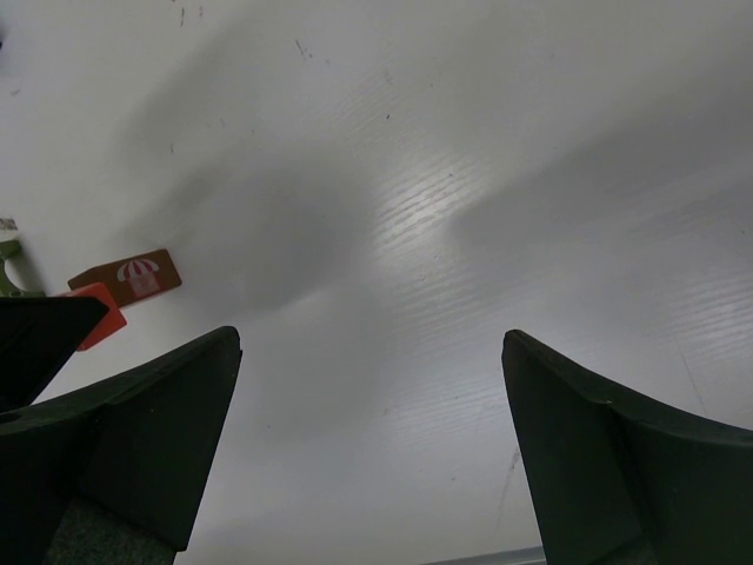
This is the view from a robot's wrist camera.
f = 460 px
> Scanning the gripper left-to-right across the camera view, does it line up with the red block near (x=113, y=320) after or before crossing where it is now?
before
> From the camera's view, which side of the gripper is the red block near (x=113, y=320) on, left or right?
left
